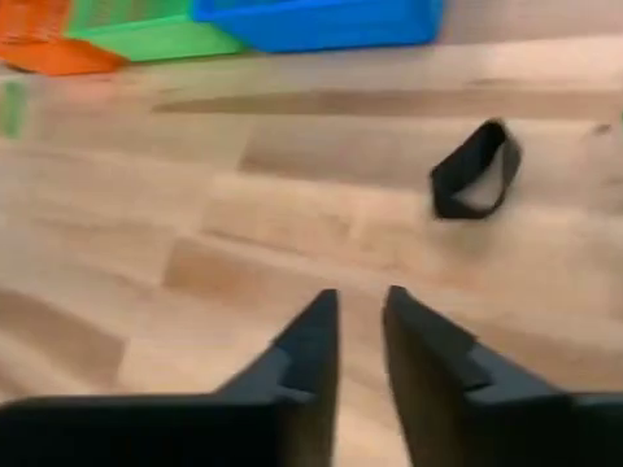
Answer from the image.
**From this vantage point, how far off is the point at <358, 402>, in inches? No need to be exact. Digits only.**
9

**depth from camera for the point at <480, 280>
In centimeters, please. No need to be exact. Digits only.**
20

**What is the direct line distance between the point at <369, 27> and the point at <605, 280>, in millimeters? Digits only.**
172

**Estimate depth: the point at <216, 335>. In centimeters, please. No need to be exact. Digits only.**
27

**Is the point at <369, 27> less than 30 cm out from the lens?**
yes

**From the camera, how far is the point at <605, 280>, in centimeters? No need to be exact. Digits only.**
18

